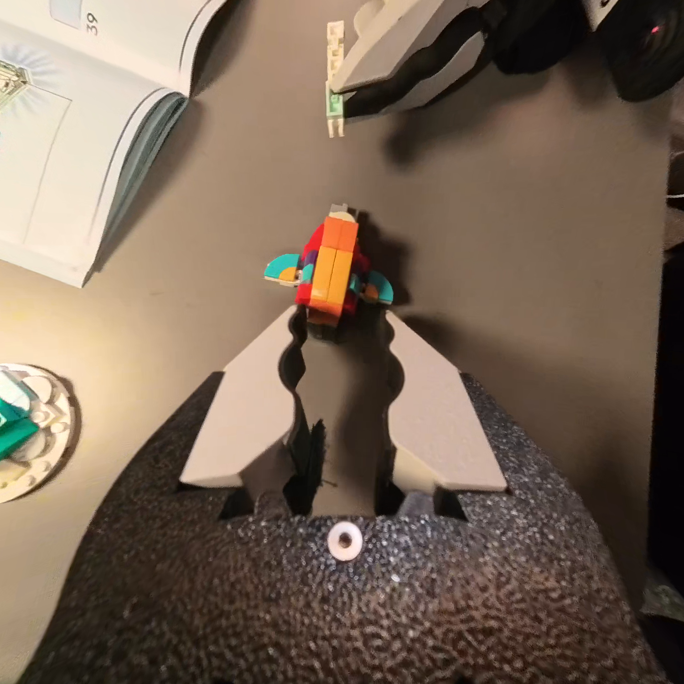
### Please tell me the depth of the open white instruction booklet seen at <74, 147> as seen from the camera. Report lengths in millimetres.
147 millimetres

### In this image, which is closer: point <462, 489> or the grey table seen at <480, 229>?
Point <462, 489>

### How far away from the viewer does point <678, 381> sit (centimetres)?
21.1 centimetres

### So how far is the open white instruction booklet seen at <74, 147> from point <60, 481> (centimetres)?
16.6 centimetres

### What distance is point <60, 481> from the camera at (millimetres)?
136 millimetres

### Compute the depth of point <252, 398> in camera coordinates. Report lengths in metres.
0.084 metres

